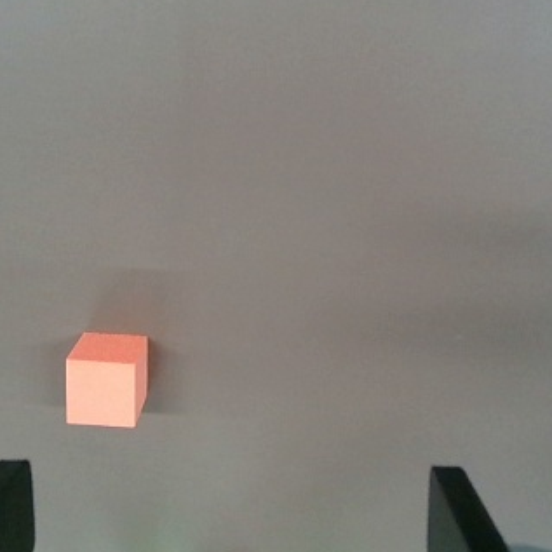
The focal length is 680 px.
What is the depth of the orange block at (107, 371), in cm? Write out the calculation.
Actual span ≈ 8.4 cm
Edge pixels: (107, 333), (107, 427)
Apparent span = 427 − 333 = 94 px
Depth = focal length × actual span ÷ apparent span = 680 × 8.4 ÷ 94 = 60.8 cm
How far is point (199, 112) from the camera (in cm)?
57.8
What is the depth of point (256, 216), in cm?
60.6
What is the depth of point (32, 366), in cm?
64.4
